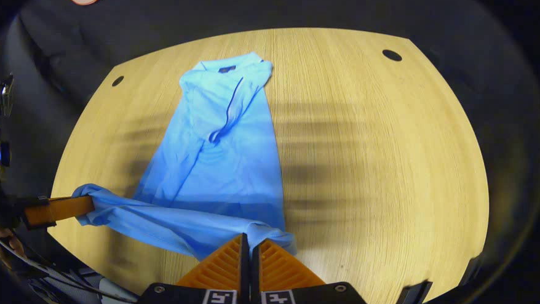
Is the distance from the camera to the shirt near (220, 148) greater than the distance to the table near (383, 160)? yes
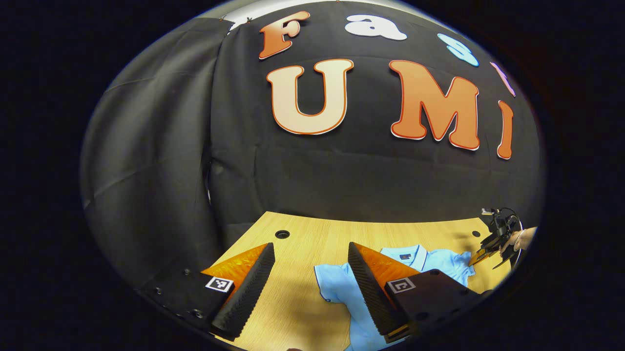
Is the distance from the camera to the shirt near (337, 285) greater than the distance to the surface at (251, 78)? no
